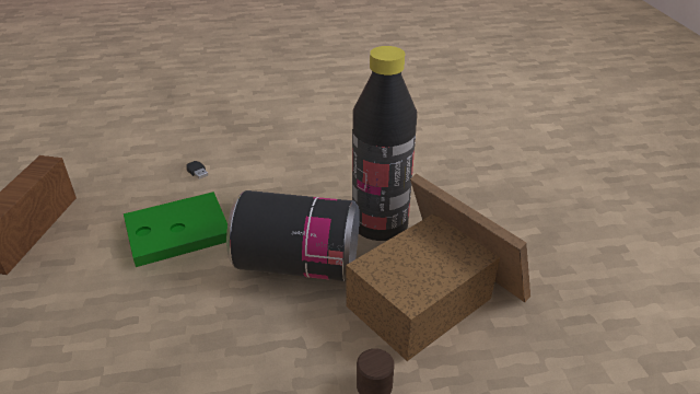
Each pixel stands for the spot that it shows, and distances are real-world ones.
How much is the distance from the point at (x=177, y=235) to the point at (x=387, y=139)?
23.0 centimeters.
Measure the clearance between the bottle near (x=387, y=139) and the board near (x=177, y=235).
12.3 centimeters.
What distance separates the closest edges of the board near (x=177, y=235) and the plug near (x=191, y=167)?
4.4 centimeters.
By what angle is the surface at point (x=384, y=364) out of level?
0 degrees.
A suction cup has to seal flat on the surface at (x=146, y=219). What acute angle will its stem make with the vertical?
0 degrees.
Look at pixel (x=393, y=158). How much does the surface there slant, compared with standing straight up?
0 degrees.
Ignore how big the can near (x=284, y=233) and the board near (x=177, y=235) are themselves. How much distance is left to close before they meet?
1.7 centimeters.
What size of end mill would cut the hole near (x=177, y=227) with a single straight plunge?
1.5 centimeters.
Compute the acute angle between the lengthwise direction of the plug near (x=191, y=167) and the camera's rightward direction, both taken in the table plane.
51 degrees.
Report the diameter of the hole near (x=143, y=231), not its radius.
1.5 centimeters.
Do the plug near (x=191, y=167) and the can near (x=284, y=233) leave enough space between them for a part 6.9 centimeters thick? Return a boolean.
True
